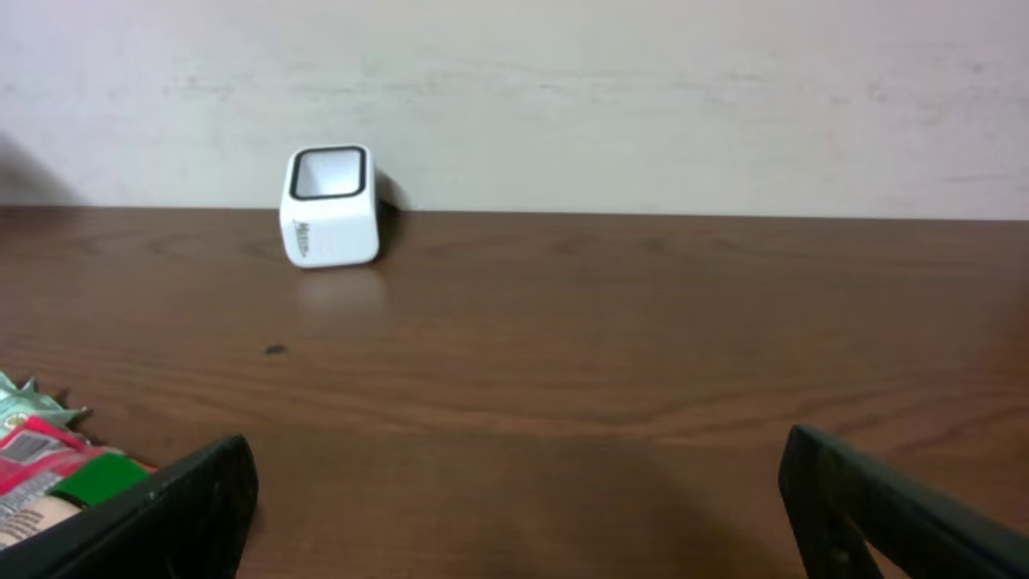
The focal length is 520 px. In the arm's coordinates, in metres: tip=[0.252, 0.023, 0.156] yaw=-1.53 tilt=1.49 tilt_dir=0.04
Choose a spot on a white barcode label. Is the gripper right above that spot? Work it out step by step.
White barcode label: pixel (37, 441)
Where the gripper would land: below the image
Gap right in the image ≈ -0.269 m
Gap up in the image ≈ 0.143 m
Image right, in the arm's axes = (cos(yaw), sin(yaw)) = (cos(-1.53), sin(-1.53)) = (0.041, -0.999)
Image up, in the arm's axes = (-sin(yaw), cos(yaw)) = (0.999, 0.041)
Move = gap right × image right + gap up × image up = -0.269 × (0.041, -0.999) + 0.143 × (0.999, 0.041) = (0.132, 0.275) m
New position = tip + move = (0.252, 0.023) + (0.132, 0.275) = (0.384, 0.298) m
Distance to move = √(0.132² + 0.275²) = 0.305 m
Lined up (within 0.02 m)? 0.305 ≥ 0.02, so no
